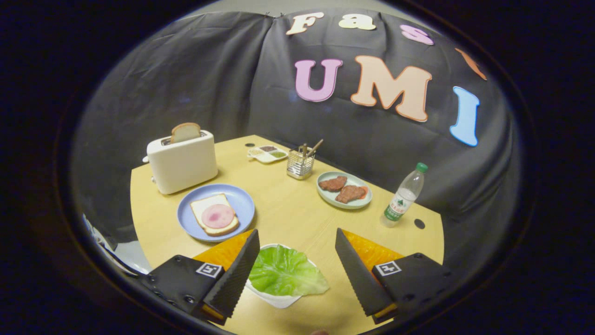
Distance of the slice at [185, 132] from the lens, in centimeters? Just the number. 33.1
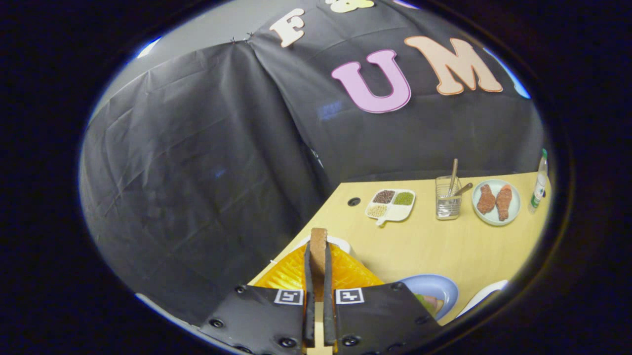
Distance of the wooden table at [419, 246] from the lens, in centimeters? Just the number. 33.1
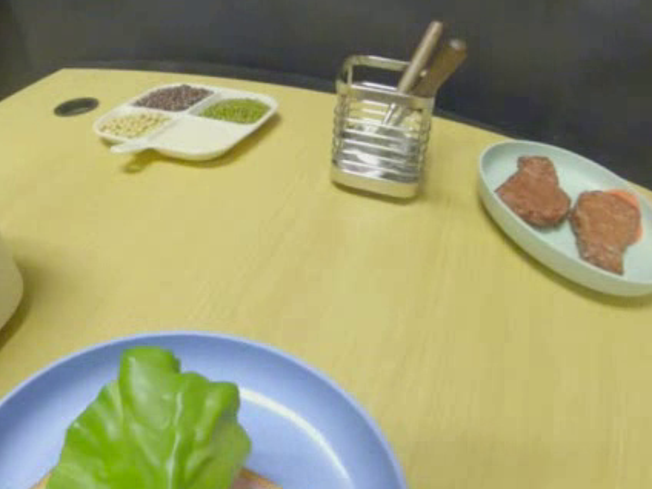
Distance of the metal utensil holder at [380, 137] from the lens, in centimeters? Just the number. 40.0
